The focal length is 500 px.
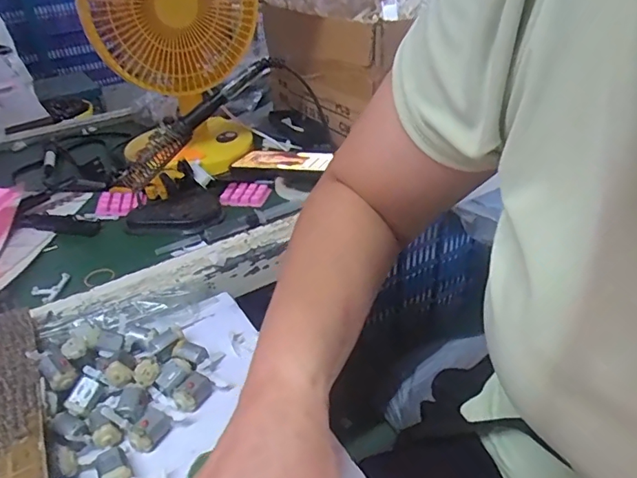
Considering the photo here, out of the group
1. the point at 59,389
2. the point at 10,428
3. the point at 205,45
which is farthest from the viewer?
the point at 205,45

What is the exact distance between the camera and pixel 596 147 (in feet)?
0.727

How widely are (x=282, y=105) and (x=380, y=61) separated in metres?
0.253

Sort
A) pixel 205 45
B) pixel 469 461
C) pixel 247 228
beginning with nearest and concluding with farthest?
1. pixel 469 461
2. pixel 247 228
3. pixel 205 45

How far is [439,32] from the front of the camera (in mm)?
283

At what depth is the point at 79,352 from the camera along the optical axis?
37.9cm

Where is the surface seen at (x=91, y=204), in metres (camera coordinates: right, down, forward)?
(-0.299, -0.046, 0.640)

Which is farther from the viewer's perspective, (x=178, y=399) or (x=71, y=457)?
(x=178, y=399)

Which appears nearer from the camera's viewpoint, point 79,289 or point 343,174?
point 343,174

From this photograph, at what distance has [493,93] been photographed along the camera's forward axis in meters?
0.257

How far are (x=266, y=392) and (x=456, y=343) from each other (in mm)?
816

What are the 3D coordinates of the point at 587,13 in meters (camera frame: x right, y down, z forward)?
(0.109, -0.092, 0.213)

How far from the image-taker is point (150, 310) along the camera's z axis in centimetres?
44.5

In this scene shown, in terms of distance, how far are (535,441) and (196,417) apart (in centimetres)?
23.6

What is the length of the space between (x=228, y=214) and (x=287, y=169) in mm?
120

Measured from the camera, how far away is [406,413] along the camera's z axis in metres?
1.008

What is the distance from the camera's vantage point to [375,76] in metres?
0.627

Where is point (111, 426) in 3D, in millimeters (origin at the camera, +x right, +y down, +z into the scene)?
(-143, 130, 336)

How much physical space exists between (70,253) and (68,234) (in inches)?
1.75

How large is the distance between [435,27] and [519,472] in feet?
0.942

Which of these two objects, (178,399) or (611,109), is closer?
(611,109)

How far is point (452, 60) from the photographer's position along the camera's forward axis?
0.279 m

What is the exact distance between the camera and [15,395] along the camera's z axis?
337mm
